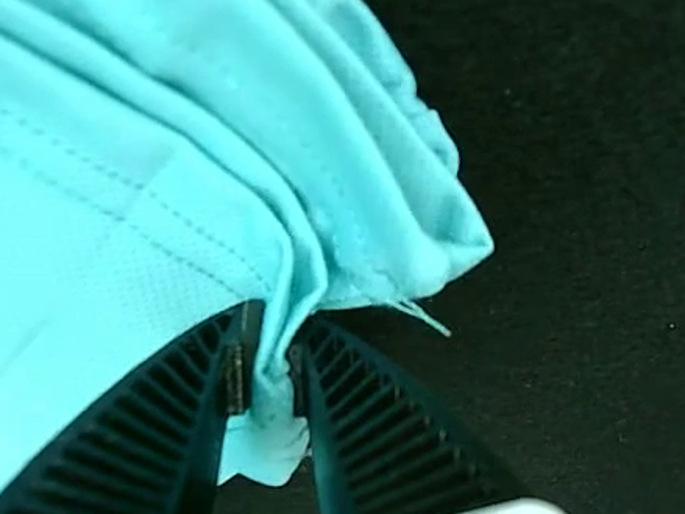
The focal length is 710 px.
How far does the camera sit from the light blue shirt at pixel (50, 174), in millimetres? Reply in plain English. The light blue shirt at pixel (50, 174) appears at a camera distance of 124 mm.
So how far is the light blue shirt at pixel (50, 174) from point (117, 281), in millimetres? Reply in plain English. A straight line from the light blue shirt at pixel (50, 174) to point (117, 281) would be 24 mm long.
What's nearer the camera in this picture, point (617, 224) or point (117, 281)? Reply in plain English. Looking at point (617, 224) and point (117, 281), the camera sits closer to point (117, 281).
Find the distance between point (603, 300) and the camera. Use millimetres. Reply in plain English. Point (603, 300) lies at roughly 179 mm from the camera.
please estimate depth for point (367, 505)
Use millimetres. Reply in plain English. Point (367, 505) appears at a camera distance of 86 mm.
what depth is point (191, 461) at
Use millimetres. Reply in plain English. The depth at point (191, 461) is 93 mm.
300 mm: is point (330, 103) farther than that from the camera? Nope
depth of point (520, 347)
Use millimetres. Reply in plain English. Looking through the camera, point (520, 347) is about 185 mm away.
